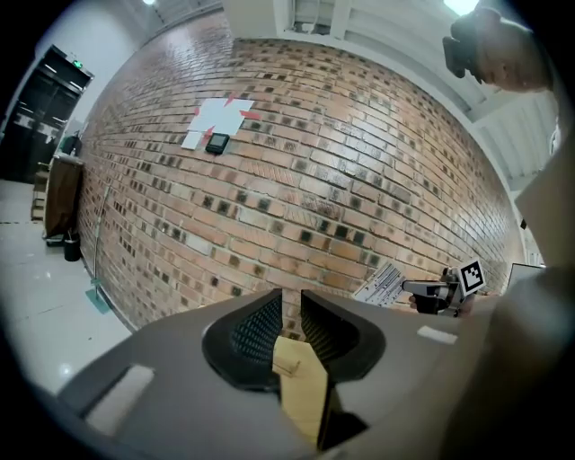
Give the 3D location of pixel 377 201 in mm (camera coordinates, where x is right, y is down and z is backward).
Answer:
(355, -99, -479)

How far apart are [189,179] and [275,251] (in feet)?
1.591

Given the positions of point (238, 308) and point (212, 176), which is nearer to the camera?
point (238, 308)

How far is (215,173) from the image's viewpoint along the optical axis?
491 mm

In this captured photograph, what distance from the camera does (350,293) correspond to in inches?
18.95

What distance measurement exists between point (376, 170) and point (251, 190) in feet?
1.687

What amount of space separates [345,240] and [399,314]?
45.8 cm

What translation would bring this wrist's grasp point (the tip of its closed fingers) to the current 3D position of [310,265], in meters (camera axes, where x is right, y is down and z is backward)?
(0.072, 0.091, -0.375)

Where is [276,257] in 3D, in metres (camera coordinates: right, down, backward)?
(-0.046, 0.114, -0.488)

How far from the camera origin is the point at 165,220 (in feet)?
1.631

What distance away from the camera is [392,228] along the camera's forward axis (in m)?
0.477

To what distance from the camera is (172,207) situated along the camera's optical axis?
0.496m

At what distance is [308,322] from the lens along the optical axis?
0.301ft

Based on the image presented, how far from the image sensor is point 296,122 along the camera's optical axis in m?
0.483

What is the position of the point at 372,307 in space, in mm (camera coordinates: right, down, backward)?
(49, 47, -64)

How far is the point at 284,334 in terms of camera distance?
48.7cm

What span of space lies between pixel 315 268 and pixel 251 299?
0.441m

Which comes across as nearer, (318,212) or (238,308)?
(238,308)

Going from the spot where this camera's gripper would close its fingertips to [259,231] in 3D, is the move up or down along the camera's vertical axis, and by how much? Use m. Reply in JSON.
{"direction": "up", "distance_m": 0.036}

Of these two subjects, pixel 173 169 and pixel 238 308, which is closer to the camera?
pixel 238 308

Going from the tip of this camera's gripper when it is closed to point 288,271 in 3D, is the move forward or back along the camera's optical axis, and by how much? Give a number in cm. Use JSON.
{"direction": "forward", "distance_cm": 37.7}

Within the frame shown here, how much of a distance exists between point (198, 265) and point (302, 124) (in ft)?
2.405

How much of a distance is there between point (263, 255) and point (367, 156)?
1.899 feet

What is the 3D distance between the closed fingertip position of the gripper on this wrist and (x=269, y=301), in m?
0.039

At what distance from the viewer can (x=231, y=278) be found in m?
0.492
